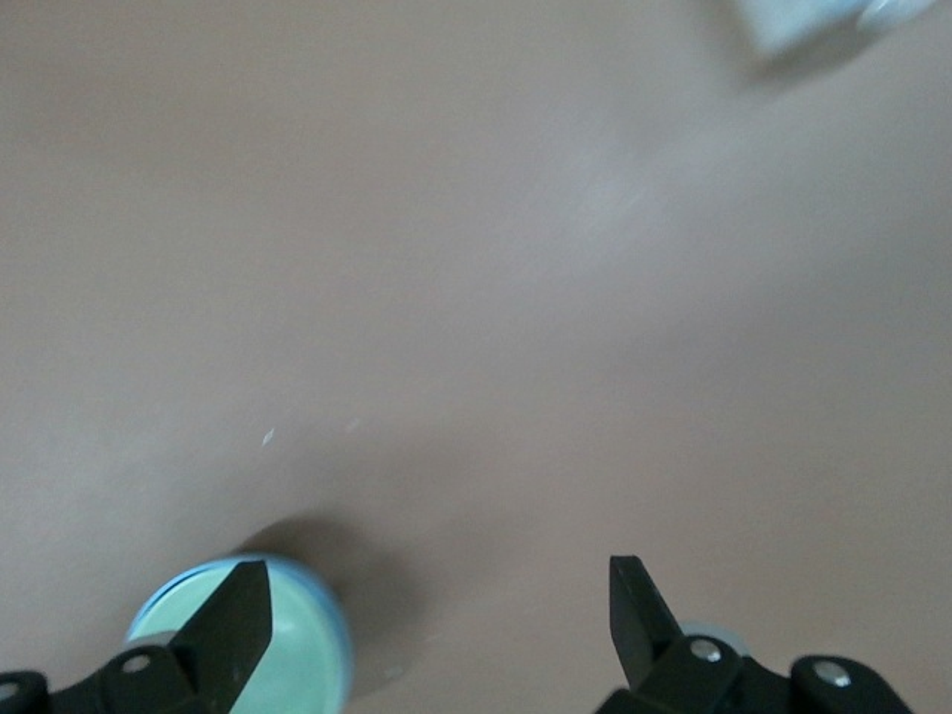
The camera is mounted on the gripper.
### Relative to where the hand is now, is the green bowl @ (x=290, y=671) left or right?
The green bowl @ (x=290, y=671)? left.

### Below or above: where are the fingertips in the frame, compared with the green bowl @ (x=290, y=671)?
In the frame, the fingertips are above the green bowl @ (x=290, y=671).

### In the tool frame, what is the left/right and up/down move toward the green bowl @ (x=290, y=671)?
It's 0.103 m left and 0.152 m down in the gripper's frame.

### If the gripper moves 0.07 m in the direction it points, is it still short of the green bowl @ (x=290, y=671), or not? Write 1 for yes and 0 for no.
1

